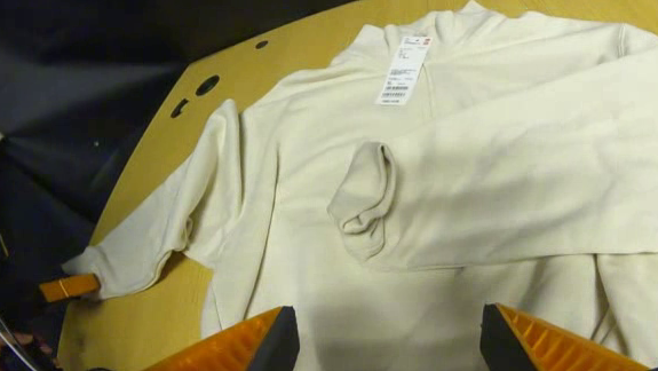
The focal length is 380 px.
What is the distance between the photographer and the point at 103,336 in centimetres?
38.8

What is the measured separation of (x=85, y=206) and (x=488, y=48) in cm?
91.6

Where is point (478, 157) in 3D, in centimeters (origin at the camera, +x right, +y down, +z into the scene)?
(11.4, -2.3, 26.3)

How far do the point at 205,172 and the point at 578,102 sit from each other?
386 mm

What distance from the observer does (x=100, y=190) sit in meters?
0.773

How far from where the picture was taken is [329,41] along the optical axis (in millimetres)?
505

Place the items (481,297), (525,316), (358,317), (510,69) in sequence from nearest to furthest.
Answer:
(525,316), (481,297), (358,317), (510,69)

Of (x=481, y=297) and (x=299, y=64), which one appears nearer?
(x=481, y=297)

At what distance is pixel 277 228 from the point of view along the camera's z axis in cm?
33.4

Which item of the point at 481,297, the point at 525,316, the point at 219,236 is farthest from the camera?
the point at 219,236

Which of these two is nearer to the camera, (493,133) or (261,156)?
(493,133)

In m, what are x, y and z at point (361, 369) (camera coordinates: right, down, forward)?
(0.016, 0.139, 0.215)

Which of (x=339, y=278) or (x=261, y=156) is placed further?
(x=261, y=156)

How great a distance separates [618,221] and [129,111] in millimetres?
868

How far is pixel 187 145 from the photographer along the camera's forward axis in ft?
1.702

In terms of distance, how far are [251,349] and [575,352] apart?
110 millimetres

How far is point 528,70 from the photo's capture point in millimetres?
294

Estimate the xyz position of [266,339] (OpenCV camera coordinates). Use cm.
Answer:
(-2.5, 6.6, 12.6)

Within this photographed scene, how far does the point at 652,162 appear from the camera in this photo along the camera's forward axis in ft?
0.575

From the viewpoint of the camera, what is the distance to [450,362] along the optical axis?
19.1cm

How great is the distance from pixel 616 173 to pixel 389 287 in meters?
0.181

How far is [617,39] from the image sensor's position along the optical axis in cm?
24.6

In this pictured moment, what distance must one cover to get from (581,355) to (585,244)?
11.7 cm
